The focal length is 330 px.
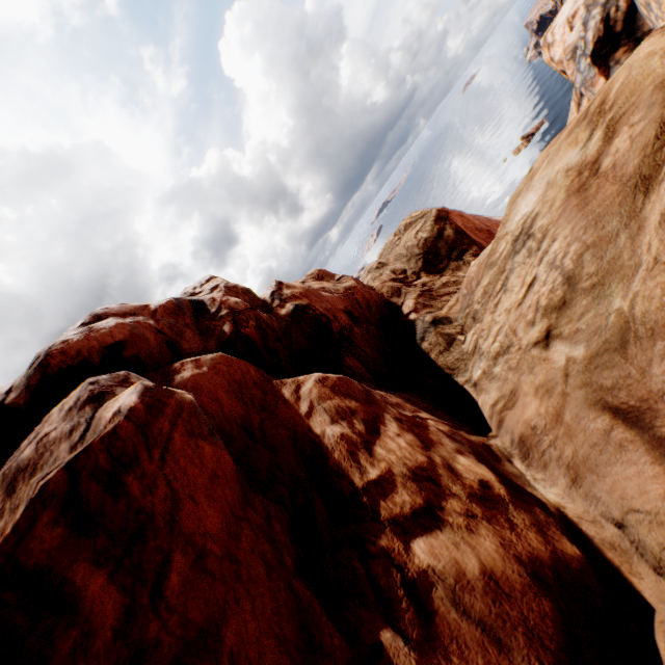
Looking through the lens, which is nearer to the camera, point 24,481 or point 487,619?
point 487,619

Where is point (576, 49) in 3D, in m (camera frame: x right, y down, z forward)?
(19.72, -22.91, 26.91)

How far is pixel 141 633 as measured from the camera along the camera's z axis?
3.36m

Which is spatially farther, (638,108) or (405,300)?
(405,300)

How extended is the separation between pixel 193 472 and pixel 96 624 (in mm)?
1810

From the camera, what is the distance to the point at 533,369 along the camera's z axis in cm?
790

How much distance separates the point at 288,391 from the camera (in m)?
8.90

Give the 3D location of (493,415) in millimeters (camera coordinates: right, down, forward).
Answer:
(4432, 2281, 9180)

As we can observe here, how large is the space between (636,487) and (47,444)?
892cm

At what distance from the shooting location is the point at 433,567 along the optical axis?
16.0 ft

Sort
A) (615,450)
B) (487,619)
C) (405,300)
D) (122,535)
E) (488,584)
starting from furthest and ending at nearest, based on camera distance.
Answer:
(405,300) → (615,450) → (488,584) → (487,619) → (122,535)

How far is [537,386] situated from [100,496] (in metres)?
8.43

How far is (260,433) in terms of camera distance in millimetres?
7773

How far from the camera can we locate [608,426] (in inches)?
228

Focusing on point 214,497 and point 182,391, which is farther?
point 182,391

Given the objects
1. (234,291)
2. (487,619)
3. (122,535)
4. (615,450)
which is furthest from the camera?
(234,291)

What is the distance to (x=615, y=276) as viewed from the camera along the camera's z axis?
6.27m

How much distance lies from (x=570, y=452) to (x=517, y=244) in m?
5.92

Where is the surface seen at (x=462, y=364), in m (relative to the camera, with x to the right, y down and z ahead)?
(4.56, 1.11, 11.63)

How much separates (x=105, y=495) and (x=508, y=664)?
207 inches

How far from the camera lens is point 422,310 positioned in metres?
15.9

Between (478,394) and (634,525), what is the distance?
17.6 ft

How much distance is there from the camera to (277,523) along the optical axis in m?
5.42
